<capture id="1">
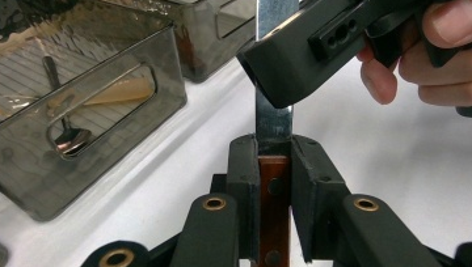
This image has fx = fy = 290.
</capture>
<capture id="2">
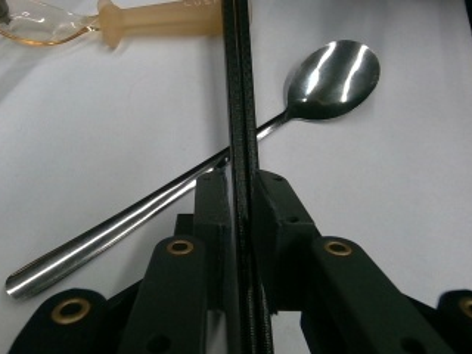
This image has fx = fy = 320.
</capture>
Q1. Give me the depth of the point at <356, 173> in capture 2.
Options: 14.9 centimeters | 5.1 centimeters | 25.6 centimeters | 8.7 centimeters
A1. 14.9 centimeters

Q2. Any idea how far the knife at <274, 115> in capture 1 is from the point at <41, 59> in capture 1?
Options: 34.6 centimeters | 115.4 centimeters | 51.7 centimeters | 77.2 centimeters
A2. 34.6 centimeters

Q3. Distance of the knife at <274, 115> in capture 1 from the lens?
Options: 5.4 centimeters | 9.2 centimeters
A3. 9.2 centimeters

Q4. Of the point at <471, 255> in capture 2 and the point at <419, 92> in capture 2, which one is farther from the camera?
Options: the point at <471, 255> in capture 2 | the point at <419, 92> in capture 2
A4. the point at <419, 92> in capture 2

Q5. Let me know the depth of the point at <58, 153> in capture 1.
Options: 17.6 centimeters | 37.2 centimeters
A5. 17.6 centimeters

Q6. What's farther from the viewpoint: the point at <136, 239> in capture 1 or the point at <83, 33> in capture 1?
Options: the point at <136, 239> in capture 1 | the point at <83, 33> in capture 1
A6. the point at <83, 33> in capture 1

